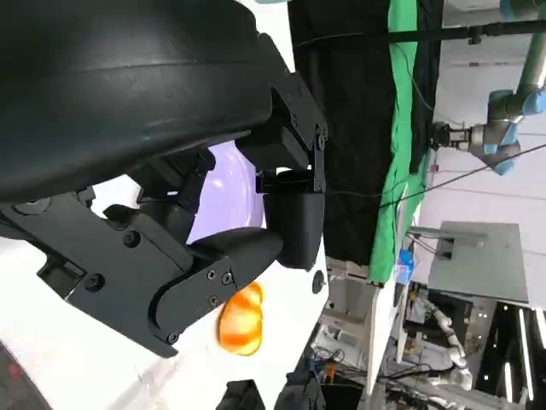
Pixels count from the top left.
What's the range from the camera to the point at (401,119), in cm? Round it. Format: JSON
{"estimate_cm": 88}
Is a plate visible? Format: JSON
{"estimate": true}
